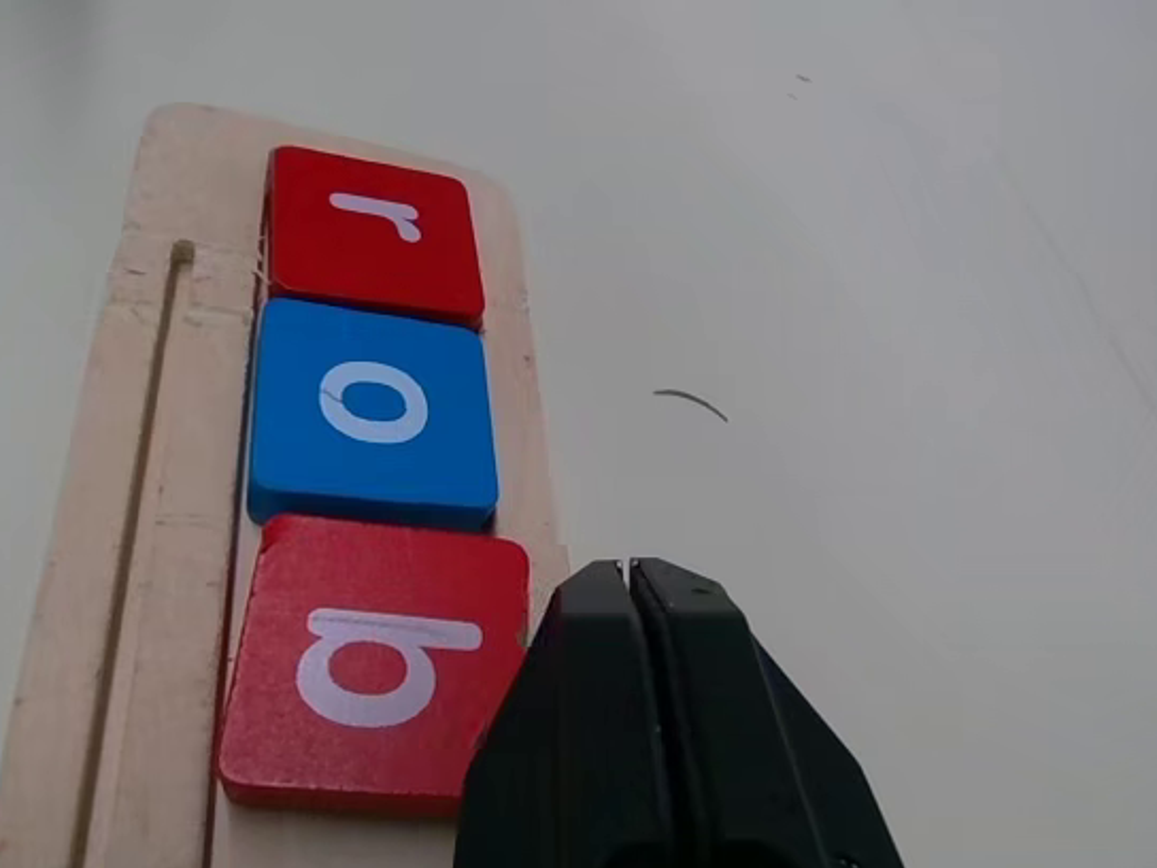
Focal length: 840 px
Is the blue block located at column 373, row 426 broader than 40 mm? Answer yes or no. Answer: No.
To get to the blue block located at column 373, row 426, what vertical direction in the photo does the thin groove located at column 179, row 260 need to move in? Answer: Down.
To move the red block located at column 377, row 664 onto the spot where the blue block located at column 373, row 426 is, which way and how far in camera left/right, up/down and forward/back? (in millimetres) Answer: Left by 3 mm, then up by 27 mm, then forward by 13 mm.
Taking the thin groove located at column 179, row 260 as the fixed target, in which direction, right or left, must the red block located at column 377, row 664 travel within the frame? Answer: Left.
